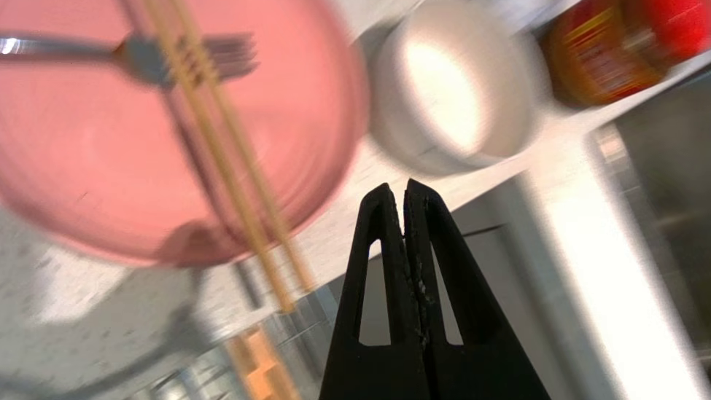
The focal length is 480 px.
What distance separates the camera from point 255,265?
266 millimetres

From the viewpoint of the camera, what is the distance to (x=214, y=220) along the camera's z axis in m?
0.251

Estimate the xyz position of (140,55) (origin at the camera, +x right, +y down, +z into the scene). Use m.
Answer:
(-0.111, -0.074, 0.251)

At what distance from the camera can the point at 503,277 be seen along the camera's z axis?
1.461ft

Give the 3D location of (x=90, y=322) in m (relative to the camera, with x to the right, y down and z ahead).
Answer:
(-0.129, 0.060, 0.229)

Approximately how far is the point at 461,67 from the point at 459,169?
8.1 cm

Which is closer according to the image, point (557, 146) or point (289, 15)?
point (289, 15)

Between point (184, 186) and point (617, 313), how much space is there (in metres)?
0.369

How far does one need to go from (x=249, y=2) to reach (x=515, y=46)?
17.7 cm

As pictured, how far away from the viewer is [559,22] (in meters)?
0.369

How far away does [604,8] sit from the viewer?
1.098 feet

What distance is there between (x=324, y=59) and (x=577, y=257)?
269mm

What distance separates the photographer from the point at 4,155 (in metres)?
0.213

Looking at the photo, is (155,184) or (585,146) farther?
(585,146)

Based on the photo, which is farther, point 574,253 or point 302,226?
point 574,253

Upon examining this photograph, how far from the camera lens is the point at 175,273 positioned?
0.825ft

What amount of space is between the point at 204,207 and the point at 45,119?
0.083 meters

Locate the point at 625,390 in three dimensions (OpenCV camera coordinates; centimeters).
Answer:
(22.8, 16.1, 38.4)

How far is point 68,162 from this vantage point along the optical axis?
0.229 meters

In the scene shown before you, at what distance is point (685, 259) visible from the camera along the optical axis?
2.443 feet

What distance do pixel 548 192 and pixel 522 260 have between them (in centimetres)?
6.2
